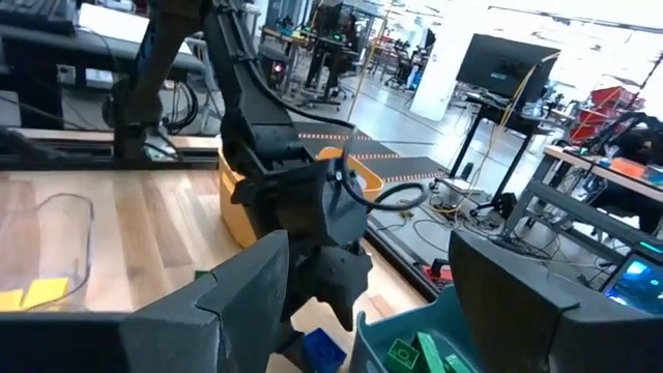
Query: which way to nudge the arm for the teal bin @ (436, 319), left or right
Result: right
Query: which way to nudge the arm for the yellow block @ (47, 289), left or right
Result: left
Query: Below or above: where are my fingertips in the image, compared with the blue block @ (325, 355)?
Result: above
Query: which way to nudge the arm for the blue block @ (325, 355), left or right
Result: left
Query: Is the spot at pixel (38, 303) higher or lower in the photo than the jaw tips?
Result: lower
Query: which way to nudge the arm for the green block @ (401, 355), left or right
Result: right
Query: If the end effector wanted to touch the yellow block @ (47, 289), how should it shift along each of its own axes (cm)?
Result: left 30.7 cm, down 16.2 cm, forward 18.5 cm
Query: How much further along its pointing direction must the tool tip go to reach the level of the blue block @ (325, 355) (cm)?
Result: 18.8 cm
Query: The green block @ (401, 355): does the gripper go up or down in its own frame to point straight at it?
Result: down
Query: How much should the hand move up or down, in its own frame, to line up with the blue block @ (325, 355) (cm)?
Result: down 25.2 cm
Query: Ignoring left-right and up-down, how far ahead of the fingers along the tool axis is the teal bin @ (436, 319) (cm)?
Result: 27.8 cm
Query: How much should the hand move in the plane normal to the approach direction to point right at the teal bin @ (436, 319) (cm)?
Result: right 13.1 cm, down 28.2 cm
